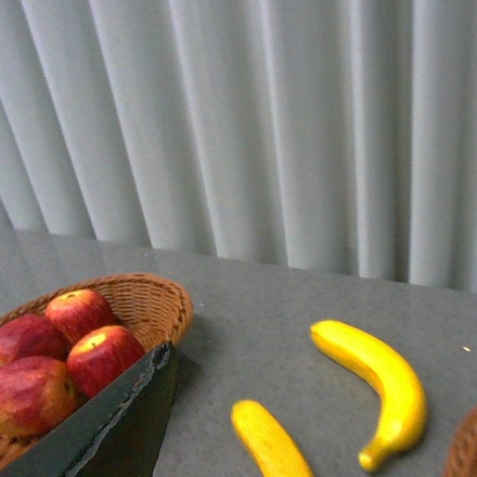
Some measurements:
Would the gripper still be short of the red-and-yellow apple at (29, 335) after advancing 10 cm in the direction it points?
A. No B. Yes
B. Yes
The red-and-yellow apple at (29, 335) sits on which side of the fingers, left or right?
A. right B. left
B. left
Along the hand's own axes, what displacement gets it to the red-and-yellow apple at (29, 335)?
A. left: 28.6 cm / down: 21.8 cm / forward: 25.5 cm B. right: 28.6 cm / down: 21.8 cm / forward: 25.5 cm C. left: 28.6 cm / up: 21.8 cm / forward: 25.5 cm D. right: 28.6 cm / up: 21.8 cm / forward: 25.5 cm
A. left: 28.6 cm / down: 21.8 cm / forward: 25.5 cm
